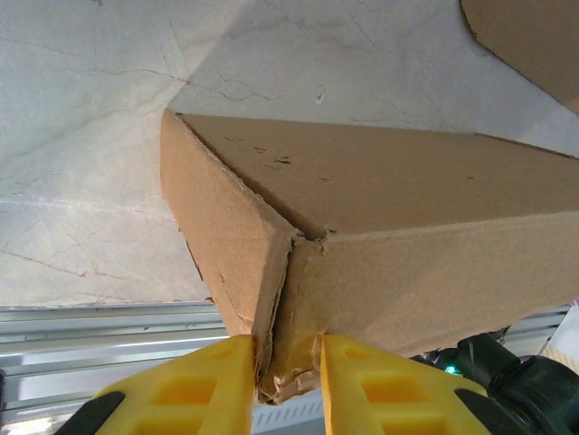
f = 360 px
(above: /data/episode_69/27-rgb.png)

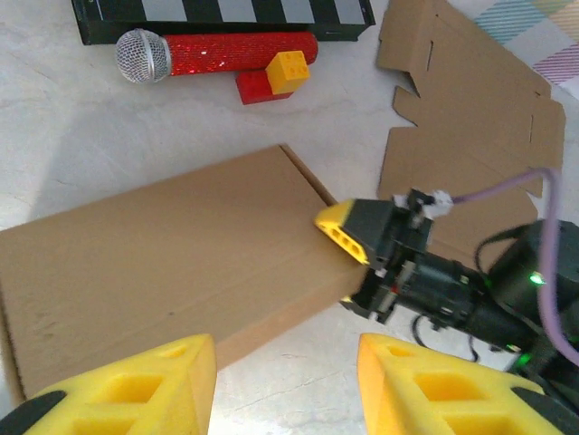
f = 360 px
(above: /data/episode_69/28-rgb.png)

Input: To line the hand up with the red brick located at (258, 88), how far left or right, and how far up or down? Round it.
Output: 3 centimeters to the left; 3 centimeters up
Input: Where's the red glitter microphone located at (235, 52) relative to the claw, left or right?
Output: Left
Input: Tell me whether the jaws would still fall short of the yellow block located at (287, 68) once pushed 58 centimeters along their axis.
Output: No
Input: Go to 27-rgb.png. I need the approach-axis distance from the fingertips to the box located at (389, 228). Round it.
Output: About 1 centimeter
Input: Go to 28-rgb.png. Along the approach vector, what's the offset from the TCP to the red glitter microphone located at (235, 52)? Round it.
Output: About 36 centimeters
